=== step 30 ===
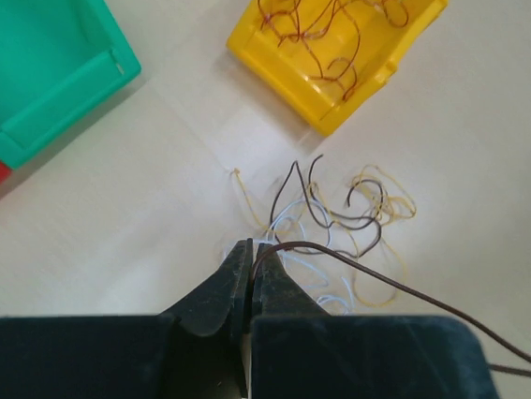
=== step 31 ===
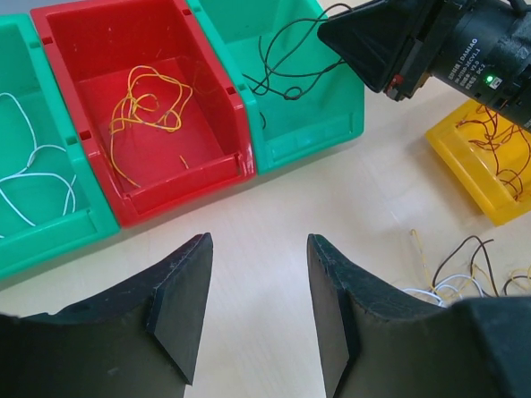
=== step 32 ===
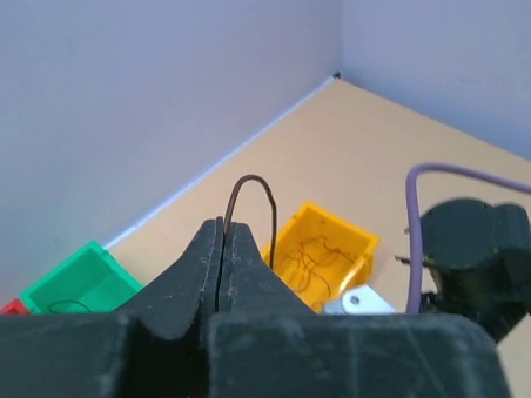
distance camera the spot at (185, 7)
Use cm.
61.1
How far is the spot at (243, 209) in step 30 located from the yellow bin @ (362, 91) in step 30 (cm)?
13.8
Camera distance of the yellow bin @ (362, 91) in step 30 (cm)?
29.4
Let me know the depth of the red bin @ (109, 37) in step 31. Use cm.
31.5
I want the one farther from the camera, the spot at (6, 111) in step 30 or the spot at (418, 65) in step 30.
spot at (418, 65) in step 30
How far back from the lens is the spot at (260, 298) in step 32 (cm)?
8.4
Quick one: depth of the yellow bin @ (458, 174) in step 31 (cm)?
35.4
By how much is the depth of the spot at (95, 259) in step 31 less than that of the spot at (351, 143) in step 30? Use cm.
6.9
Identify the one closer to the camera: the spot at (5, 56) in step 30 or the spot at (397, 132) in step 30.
spot at (5, 56) in step 30
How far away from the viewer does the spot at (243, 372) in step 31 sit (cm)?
27.7
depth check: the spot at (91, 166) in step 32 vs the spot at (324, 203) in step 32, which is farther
spot at (324, 203) in step 32
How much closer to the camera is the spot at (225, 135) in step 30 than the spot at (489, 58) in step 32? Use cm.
43.0
